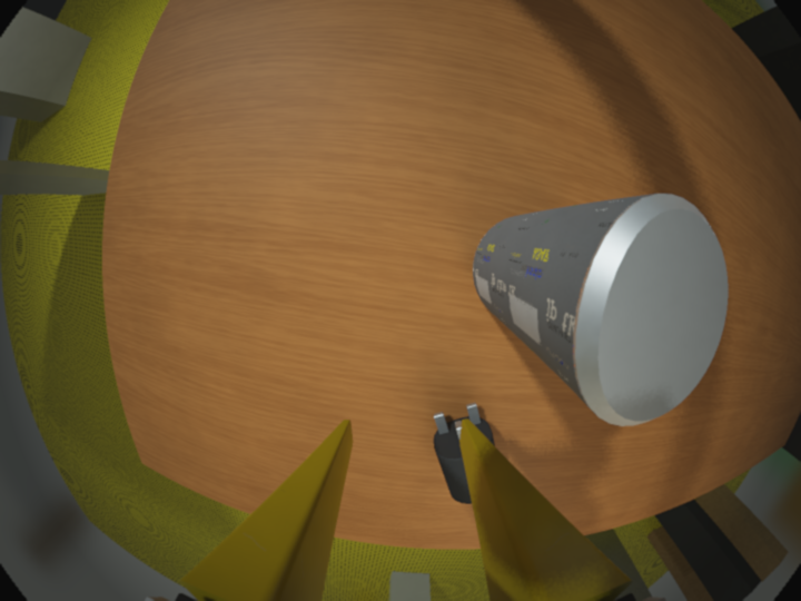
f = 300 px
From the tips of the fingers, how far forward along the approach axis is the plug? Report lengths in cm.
3.9 cm
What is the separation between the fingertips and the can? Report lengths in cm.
9.3 cm
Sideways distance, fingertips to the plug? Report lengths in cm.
2.9 cm right
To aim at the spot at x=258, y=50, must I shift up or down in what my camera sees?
Up
